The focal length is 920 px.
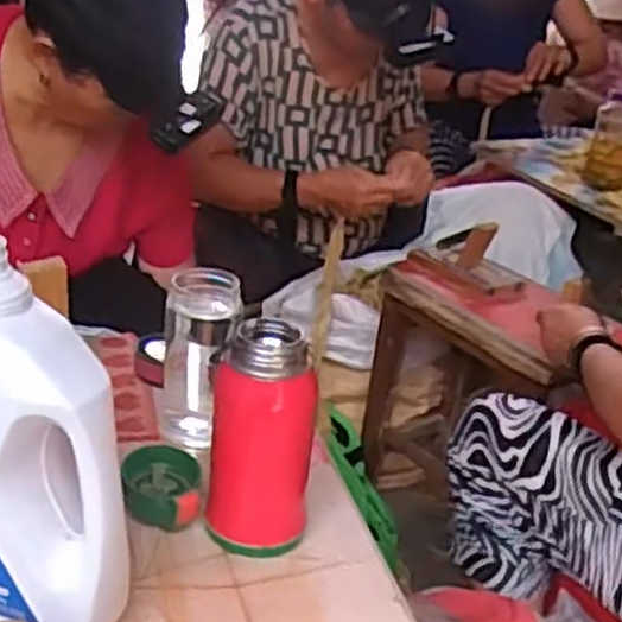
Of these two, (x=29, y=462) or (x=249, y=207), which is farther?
(x=249, y=207)

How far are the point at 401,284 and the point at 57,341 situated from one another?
0.97 m

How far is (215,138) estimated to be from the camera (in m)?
1.59

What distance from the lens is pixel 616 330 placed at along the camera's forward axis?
4.319ft

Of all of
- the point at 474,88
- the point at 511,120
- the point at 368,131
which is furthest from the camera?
the point at 511,120

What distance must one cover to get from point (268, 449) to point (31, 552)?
0.20 meters

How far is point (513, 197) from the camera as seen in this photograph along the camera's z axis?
182.8 cm

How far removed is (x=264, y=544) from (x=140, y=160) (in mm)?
725

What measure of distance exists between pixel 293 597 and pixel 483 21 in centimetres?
193.9

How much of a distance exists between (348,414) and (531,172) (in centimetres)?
69.7

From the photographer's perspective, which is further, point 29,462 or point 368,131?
point 368,131

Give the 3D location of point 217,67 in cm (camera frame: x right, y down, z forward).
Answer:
(-15.8, -40.7, 156.2)

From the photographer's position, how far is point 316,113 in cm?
168.5

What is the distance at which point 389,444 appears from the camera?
164.3cm

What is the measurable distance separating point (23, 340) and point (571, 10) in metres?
2.31

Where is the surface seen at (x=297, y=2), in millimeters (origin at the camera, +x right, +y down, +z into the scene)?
(-26, -522, 1607)

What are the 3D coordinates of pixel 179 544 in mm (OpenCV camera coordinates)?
(-108, 192, 741)

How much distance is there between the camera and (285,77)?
5.310 ft

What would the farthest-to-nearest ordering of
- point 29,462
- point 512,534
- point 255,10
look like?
point 255,10, point 512,534, point 29,462

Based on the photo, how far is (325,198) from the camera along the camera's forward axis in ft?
5.09

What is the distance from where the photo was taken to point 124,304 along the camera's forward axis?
4.710 ft

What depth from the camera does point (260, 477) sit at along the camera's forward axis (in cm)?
70.7

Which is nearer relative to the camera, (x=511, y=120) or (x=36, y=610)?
(x=36, y=610)
